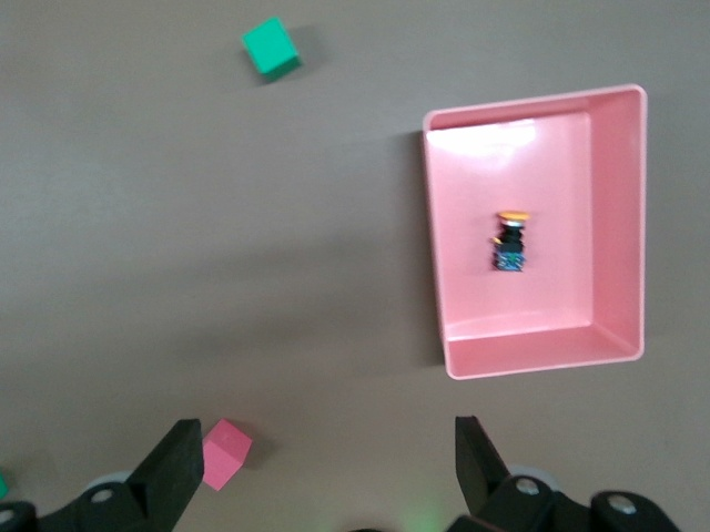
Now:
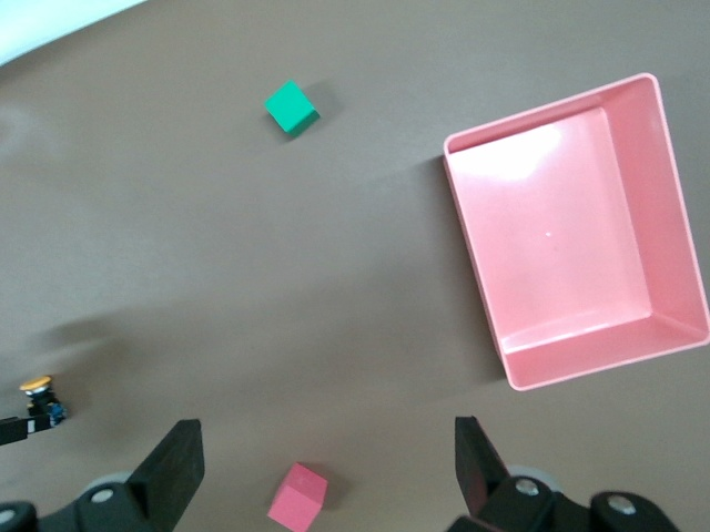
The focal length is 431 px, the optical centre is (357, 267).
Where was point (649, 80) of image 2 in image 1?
[638, 93]
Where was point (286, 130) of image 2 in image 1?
[262, 72]
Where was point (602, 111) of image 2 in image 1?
[587, 116]
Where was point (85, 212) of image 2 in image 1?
[23, 120]
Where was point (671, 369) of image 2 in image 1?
[598, 378]
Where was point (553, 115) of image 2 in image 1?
[538, 111]
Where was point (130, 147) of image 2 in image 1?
[84, 57]
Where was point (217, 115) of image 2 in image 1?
[189, 40]
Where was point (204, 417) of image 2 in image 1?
[132, 360]
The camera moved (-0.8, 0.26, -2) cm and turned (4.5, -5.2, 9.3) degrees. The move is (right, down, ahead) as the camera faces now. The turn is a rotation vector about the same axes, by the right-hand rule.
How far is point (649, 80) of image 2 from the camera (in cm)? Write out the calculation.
Same point in image 1: (638, 93)
Lens distortion: small
Without the rotation = (638, 93) rotated by (-4.5, 5.2, -9.3) degrees = (655, 75)
Disparity in x = 655 - 649 = 6 px, too small to triangulate
Estimated depth ≈ 47.2 cm
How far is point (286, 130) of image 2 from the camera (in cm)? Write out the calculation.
Same point in image 1: (262, 72)
Lens distortion: small
Without the rotation = (262, 72) rotated by (-4.5, 5.2, -9.3) degrees = (278, 128)
Disparity in x = 278 - 286 = -8 px, too small to triangulate
Estimated depth ≈ 55.6 cm
